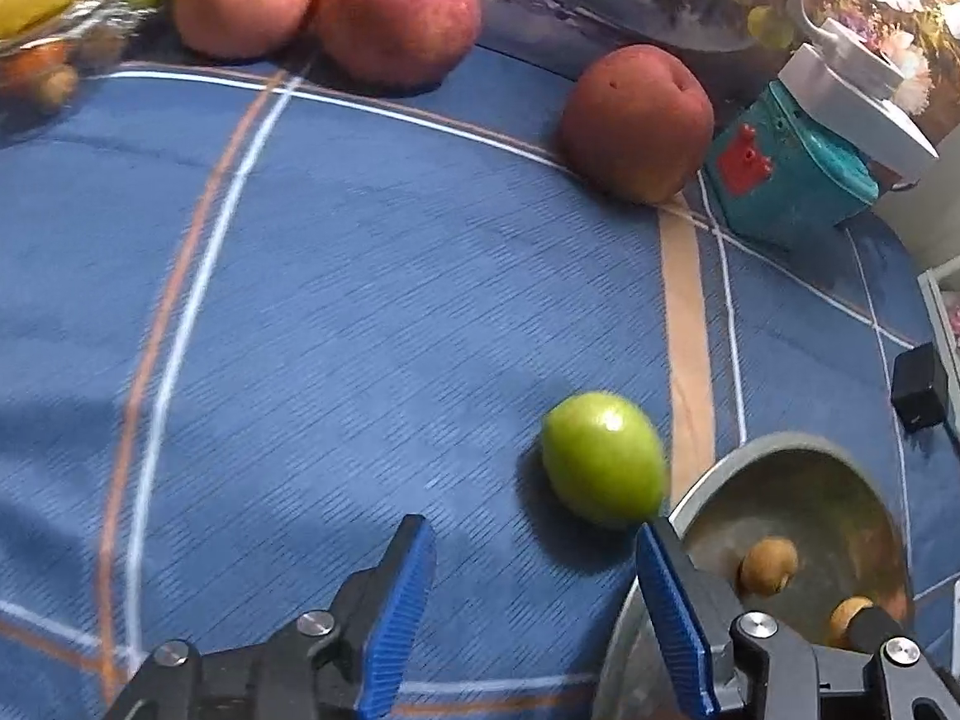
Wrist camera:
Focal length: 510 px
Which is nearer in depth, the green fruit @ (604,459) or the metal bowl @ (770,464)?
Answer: Should be the green fruit.
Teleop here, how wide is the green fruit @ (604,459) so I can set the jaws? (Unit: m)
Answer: Approximately 0.040 m.
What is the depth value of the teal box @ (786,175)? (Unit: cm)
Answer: Estimated at 24.1 cm.
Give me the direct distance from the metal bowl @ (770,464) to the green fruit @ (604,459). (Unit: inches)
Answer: About 3.5 in apart.
